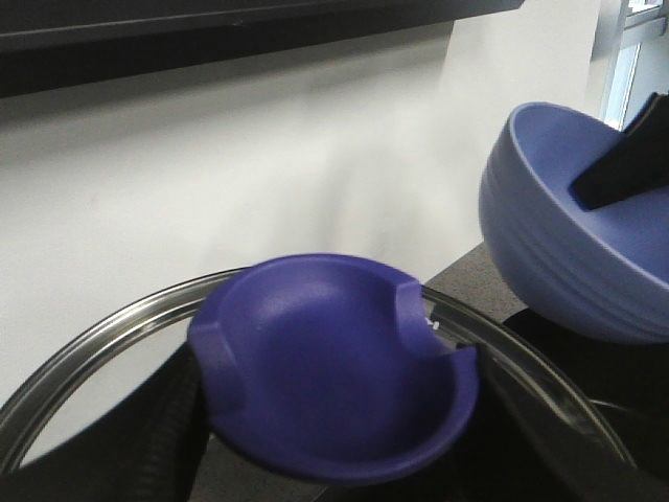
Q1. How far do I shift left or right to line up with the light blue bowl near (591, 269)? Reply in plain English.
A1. Roughly 11.1 centimeters to the right for the light blue bowl near (591, 269).

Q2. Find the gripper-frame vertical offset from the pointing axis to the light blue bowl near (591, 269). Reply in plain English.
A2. The TCP, moving up or down in the gripper's frame to center on the light blue bowl near (591, 269), needs to go 2.2 centimeters down.

